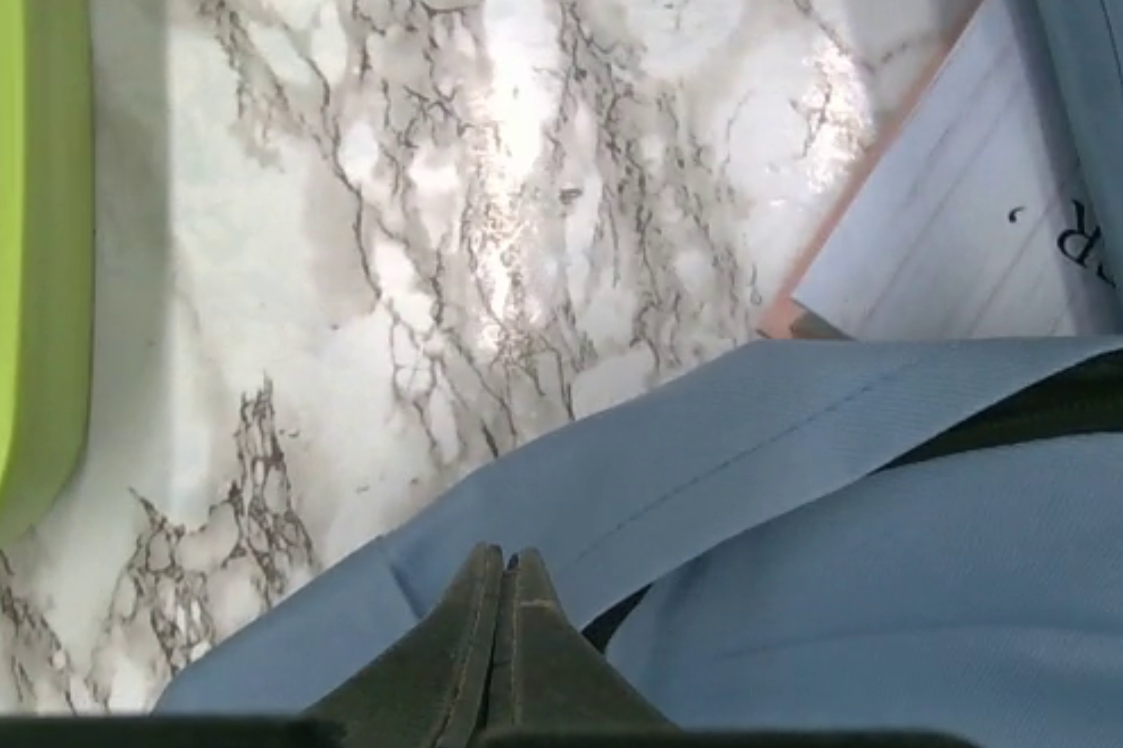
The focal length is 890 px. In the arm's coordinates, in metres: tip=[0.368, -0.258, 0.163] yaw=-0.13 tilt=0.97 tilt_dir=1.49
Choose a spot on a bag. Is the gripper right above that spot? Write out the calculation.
Bag: at (864, 537)
Going straight down, the gripper lands at: (556, 556)
Offset right in the picture ≈ 0.073 m
Offset up in the picture ≈ 0.005 m
Picture right, in the arm's axes = (cos(yaw), sin(yaw)) = (cos(-0.13), sin(-0.13)) = (0.992, -0.130)
Picture up, in the arm's axes = (-sin(yaw), cos(yaw)) = (0.130, 0.992)
Move = offset right × picture right + offset up × picture up = 0.073 × (0.992, -0.130) + 0.005 × (0.130, 0.992) = (0.073, -0.005) m
New position = tip + move = (0.368, -0.258) + (0.073, -0.005) = (0.441, -0.263) m
Length of the move = √(0.073² + (-0.005)²) = 0.073 m
Lined up (within 0.02 m)? 0.073 ≥ 0.02, so no
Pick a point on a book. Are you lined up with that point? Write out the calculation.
Book: at (965, 233)
Going straight down, the gripper lands at: (556, 556)
Offset right in the picture ≈ 0.117 m
Offset up in the picture ≈ 0.090 m
Picture right, in the arm's axes = (cos(yaw), sin(yaw)) = (cos(-0.13), sin(-0.13)) = (0.992, -0.130)
Picture up, in the arm's axes = (-sin(yaw), cos(yaw)) = (0.130, 0.992)
Move = offset right × picture right + offset up × picture up = 0.117 × (0.992, -0.130) + 0.090 × (0.130, 0.992) = (0.128, 0.074) m
New position = tip + move = (0.368, -0.258) + (0.128, 0.074) = (0.496, -0.184) m
Length of the move = √(0.128² + 0.074²) = 0.148 m
Lined up (within 0.02 m)? 0.148 ≥ 0.02, so no
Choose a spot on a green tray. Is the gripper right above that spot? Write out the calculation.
Green tray: at (42, 164)
Going straight down, the gripper lands at: (556, 556)
Offset right in the picture ≈ -0.133 m
Offset up in the picture ≈ 0.106 m
Picture right, in the arm's axes = (cos(yaw), sin(yaw)) = (cos(-0.13), sin(-0.13)) = (0.992, -0.130)
Picture up, in the arm's axes = (-sin(yaw), cos(yaw)) = (0.130, 0.992)
Move = offset right × picture right + offset up × picture up = -0.133 × (0.992, -0.130) + 0.106 × (0.130, 0.992) = (-0.118, 0.122) m
New position = tip + move = (0.368, -0.258) + (-0.118, 0.122) = (0.250, -0.136) m
Length of the move = √((-0.118)² + 0.122²) = 0.170 m
Lined up (within 0.02 m)? 0.170 ≥ 0.02, so no
